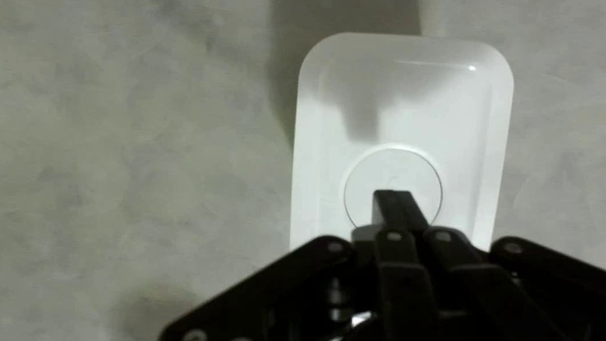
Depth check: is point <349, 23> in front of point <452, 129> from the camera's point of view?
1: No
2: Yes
1: No
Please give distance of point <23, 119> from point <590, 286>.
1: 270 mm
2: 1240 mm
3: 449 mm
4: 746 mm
3: 449 mm
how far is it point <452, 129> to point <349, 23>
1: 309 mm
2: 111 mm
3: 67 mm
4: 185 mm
4: 185 mm
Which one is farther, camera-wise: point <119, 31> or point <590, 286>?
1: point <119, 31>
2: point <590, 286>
1: point <119, 31>
